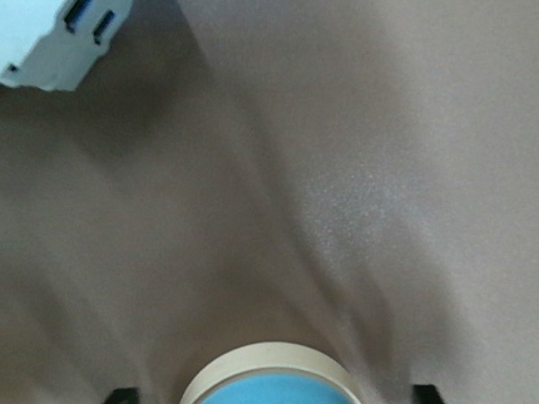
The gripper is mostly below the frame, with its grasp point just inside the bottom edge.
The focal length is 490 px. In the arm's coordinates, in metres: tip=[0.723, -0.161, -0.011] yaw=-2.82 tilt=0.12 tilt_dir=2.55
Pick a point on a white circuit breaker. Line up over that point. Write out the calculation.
White circuit breaker: pixel (16, 1)
Where the gripper would land: (275, 396)
Error right in the image ≈ -0.050 m
Error up in the image ≈ 0.116 m
Image right, in the arm's axes = (cos(yaw), sin(yaw)) = (cos(-2.82), sin(-2.82)) = (-0.949, -0.316)
Image up, in the arm's axes = (-sin(yaw), cos(yaw)) = (0.316, -0.949)
Move = error right · image right + error up · image up = -0.050 · (-0.949, -0.316) + 0.116 · (0.316, -0.949) = (0.084, -0.094) m
Goal = tip + move = (0.723, -0.161) + (0.084, -0.094) = (0.807, -0.255) m
Distance to move = √(0.084² + (-0.094)²) = 0.126 m
Lined up before moving (within 0.02 m)? 0.126 ≥ 0.02, so no
